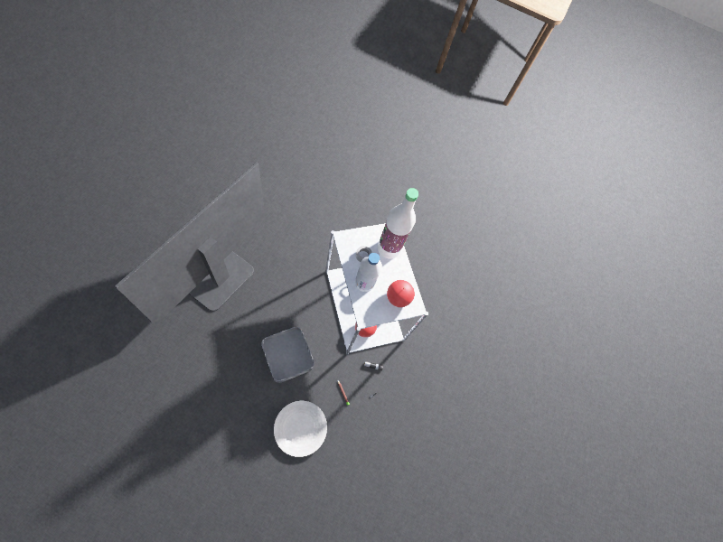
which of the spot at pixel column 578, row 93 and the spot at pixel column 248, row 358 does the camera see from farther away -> the spot at pixel column 578, row 93
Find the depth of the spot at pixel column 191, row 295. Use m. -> 1.48 meters
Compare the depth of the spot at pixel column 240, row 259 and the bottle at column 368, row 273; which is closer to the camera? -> the bottle at column 368, row 273
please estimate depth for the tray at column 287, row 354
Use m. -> 1.45 meters
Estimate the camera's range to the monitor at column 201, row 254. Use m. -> 1.29 meters
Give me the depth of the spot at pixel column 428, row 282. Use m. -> 1.64 meters
